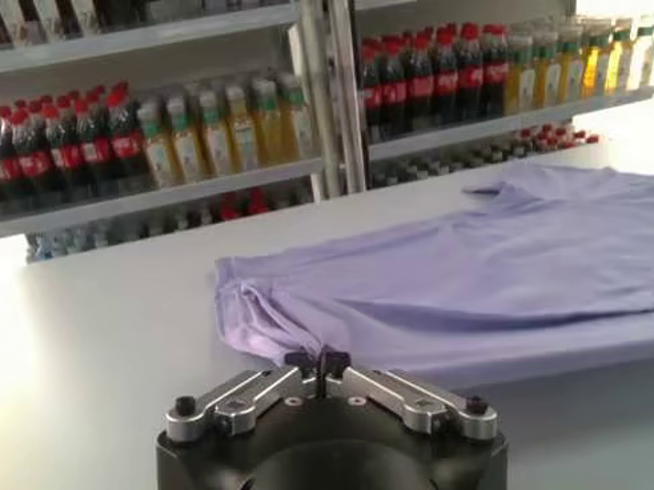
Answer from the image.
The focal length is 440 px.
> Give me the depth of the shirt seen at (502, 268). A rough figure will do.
409 millimeters
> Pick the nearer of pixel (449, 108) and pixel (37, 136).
Pixel (37, 136)
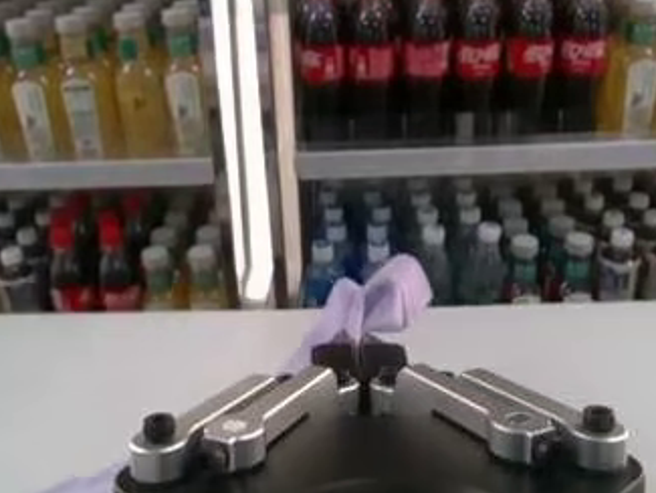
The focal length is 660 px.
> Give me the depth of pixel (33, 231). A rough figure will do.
1076 millimeters
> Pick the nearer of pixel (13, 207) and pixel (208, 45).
Pixel (208, 45)
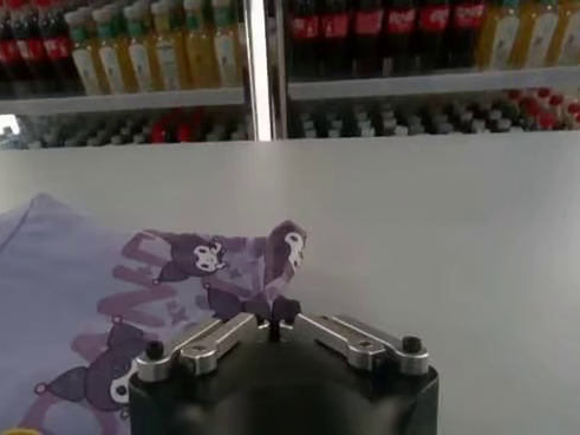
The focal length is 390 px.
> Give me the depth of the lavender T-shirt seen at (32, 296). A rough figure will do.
243 millimeters
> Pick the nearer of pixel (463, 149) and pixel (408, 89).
Pixel (463, 149)
